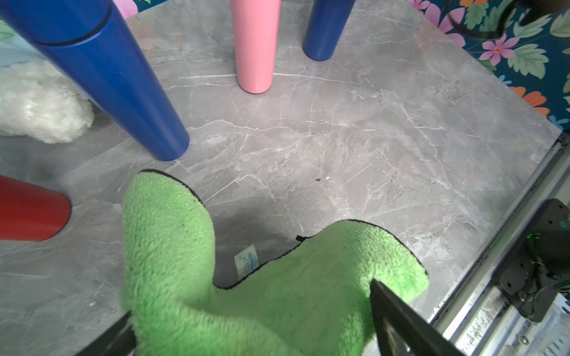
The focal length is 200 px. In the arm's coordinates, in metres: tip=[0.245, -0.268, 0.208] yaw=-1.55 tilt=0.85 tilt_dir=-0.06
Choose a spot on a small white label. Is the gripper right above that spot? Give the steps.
Small white label: at (246, 258)
Going straight down, the gripper lands at: (264, 272)
Gap right in the picture ≈ -0.025 m
Gap up in the picture ≈ 0.017 m
Picture right, in the arm's axes = (cos(yaw), sin(yaw)) = (cos(-1.55), sin(-1.55)) = (0.021, -1.000)
Picture up, in the arm's axes = (-sin(yaw), cos(yaw)) = (1.000, 0.021)
Move = gap right · picture right + gap up · picture up = -0.025 · (0.021, -1.000) + 0.017 · (1.000, 0.021) = (0.016, 0.025) m
New position = tip + move = (0.245, -0.268) + (0.016, 0.025) = (0.261, -0.243) m
Length of the move = √(0.016² + 0.025²) = 0.030 m
Lined up (within 0.02 m)? 0.030 ≥ 0.02, so no
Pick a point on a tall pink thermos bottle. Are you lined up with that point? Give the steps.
Tall pink thermos bottle: at (254, 14)
Going straight down, the gripper lands at: (264, 272)
Gap right in the picture ≈ -0.019 m
Gap up in the picture ≈ 0.278 m
Picture right, in the arm's axes = (cos(yaw), sin(yaw)) = (cos(-1.55), sin(-1.55)) = (0.021, -1.000)
Picture up, in the arm's axes = (-sin(yaw), cos(yaw)) = (1.000, 0.021)
Move = gap right · picture right + gap up · picture up = -0.019 · (0.021, -1.000) + 0.278 · (1.000, 0.021) = (0.278, 0.025) m
New position = tip + move = (0.245, -0.268) + (0.278, 0.025) = (0.523, -0.243) m
Length of the move = √(0.278² + 0.025²) = 0.279 m
Lined up (within 0.02 m)? 0.279 ≥ 0.02, so no
